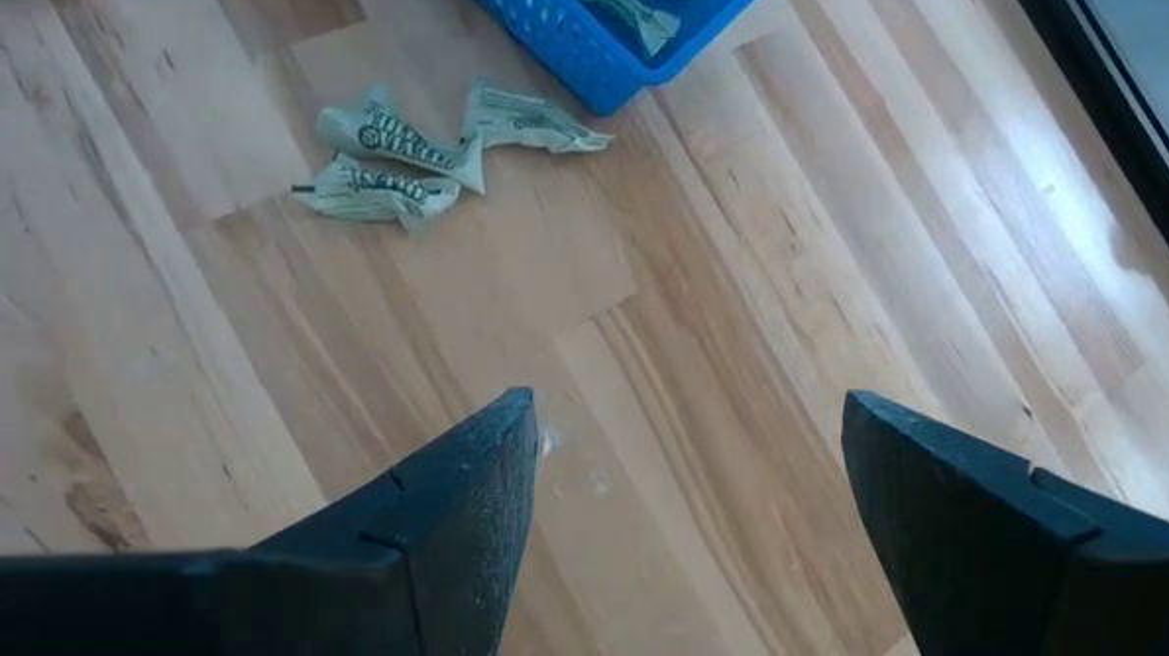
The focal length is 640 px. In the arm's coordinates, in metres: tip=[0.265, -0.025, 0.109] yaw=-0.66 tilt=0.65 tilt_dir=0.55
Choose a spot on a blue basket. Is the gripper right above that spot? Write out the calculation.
Blue basket: pixel (582, 46)
Where the gripper would land: (577, 436)
Error right in the image ~ -0.008 m
Error up in the image ~ 0.133 m
Image right, in the arm's axes = (cos(yaw), sin(yaw)) = (cos(-0.66), sin(-0.66)) = (0.790, -0.613)
Image up, in the arm's axes = (-sin(yaw), cos(yaw)) = (0.613, 0.790)
Move = error right * image right + error up * image up = -0.008 * (0.790, -0.613) + 0.133 * (0.613, 0.790) = (0.075, 0.110) m
Goal = tip + move = (0.265, -0.025) + (0.075, 0.110) = (0.340, 0.085) m
Length of the move = sqrt(0.075**2 + 0.110**2) = 0.133 m
Lined up (within 0.02 m)? 0.133 >= 0.02, so no
